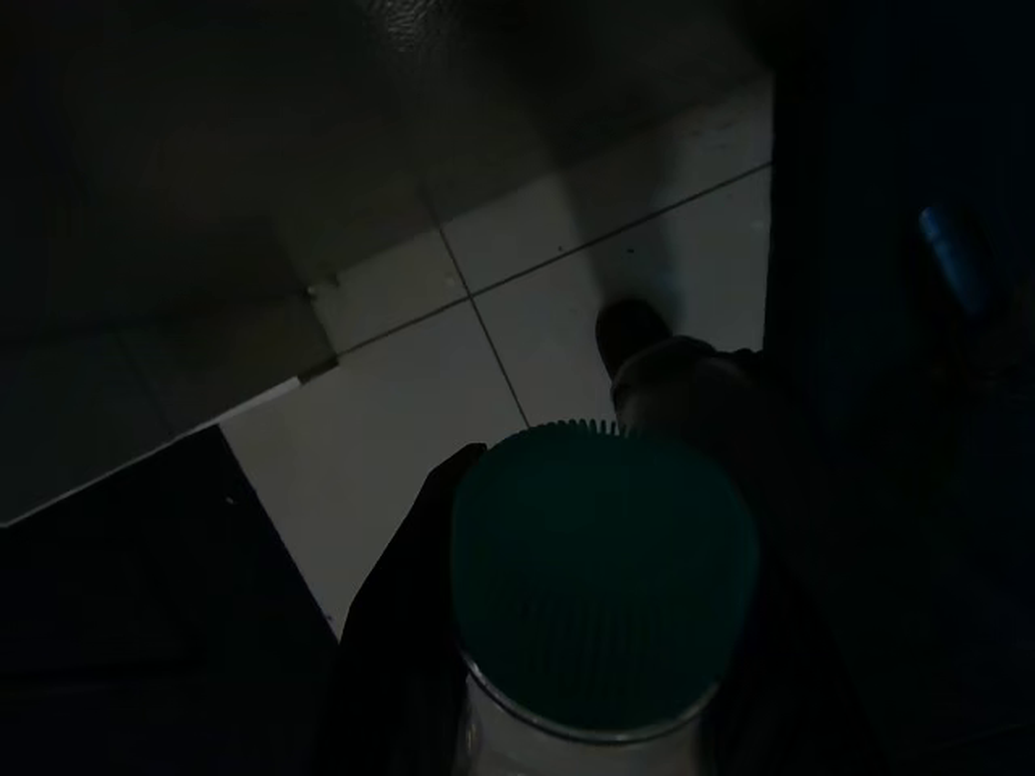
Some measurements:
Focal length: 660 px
How far should the jaws open to grab the ribbed green cap near [605, 545]?
=> 3.1 centimeters
